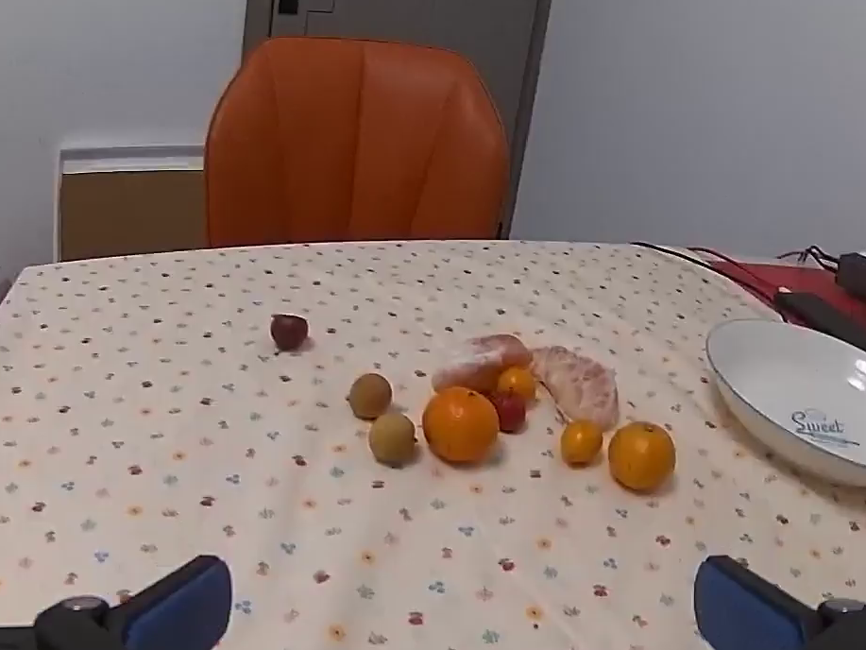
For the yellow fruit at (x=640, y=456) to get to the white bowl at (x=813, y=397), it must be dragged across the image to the right.
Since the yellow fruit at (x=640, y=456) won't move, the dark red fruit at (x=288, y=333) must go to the right in the image to meet it.
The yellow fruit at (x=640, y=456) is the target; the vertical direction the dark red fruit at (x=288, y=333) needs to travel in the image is down.
